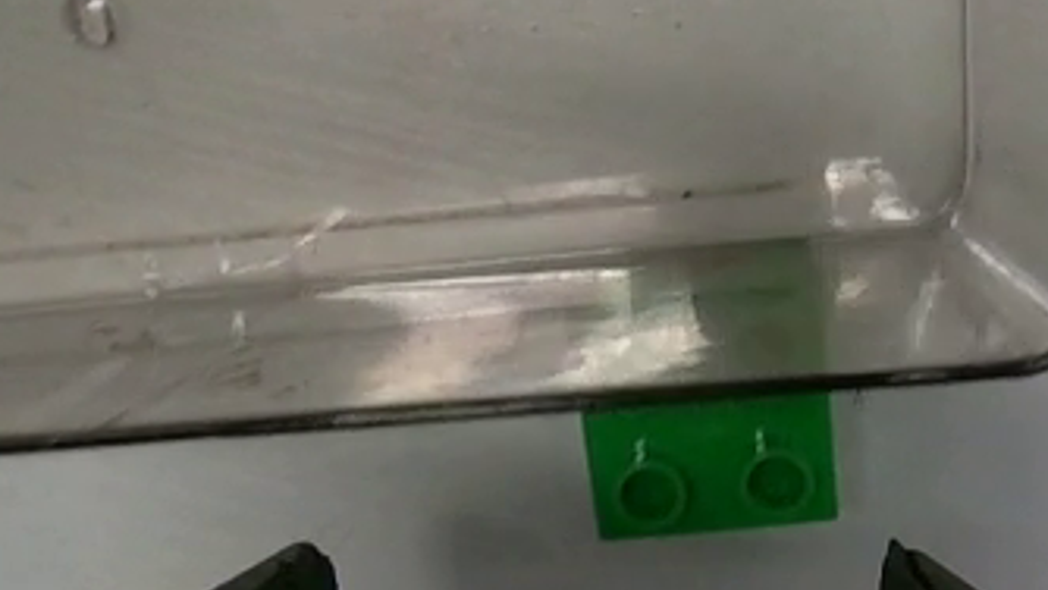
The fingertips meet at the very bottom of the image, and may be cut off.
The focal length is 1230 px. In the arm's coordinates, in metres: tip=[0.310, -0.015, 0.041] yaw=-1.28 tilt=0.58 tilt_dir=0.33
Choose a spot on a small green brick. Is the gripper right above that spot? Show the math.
Small green brick: pixel (707, 466)
Spot straight below the gripper: (610, 541)
Offset right in the image ≈ 0.013 m
Offset up in the image ≈ 0.011 m
Image right, in the arm's axes = (cos(yaw), sin(yaw)) = (cos(-1.28), sin(-1.28)) = (0.287, -0.958)
Image up, in the arm's axes = (-sin(yaw), cos(yaw)) = (0.958, 0.287)
Move = offset right · image right + offset up · image up = 0.013 · (0.287, -0.958) + 0.011 · (0.958, 0.287) = (0.014, -0.009) m
Target = tip + move = (0.310, -0.015) + (0.014, -0.009) = (0.324, -0.024) m
Distance to move = √(0.014² + (-0.009)²) = 0.017 m
Lined up (within 0.02 m)? 0.017 < 0.02, so yes
